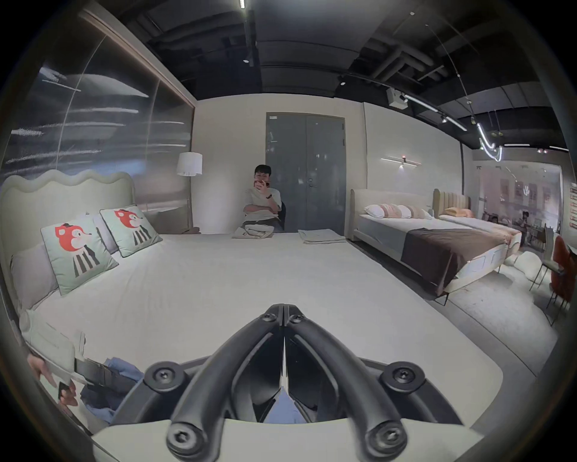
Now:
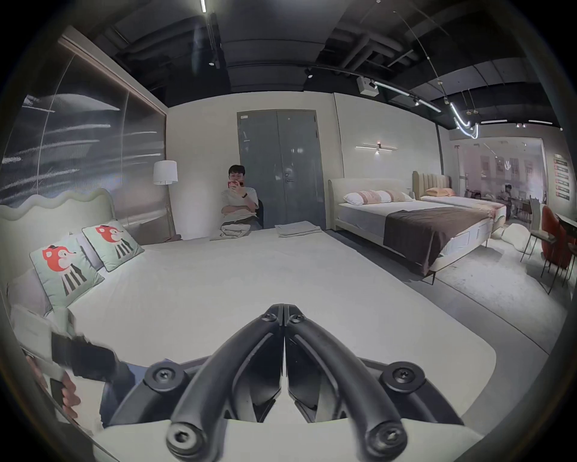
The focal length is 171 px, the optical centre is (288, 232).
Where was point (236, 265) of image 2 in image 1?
[261, 267]
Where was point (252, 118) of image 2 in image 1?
[281, 119]
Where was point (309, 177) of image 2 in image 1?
[332, 185]
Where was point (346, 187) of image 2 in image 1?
[368, 199]
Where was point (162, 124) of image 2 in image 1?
[190, 115]
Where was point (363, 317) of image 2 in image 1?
[391, 332]
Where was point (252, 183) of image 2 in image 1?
[276, 185]
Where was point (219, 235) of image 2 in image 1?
[242, 234]
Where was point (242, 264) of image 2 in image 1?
[268, 267]
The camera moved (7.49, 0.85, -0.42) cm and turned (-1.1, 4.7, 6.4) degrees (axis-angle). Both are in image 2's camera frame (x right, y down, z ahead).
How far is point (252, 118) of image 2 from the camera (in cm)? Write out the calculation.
Same point in image 1: (281, 119)
Lens distortion: too large to triangulate
Depth ≈ 253.5 cm
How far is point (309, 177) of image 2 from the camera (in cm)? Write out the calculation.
Same point in image 1: (332, 185)
Lens distortion: small
Without the rotation = (332, 185) rotated by (1.1, -4.7, -6.4) degrees = (312, 178)
Shift in x = 312 - 309 = 3 px, too small to triangulate
Depth ≈ 296.2 cm
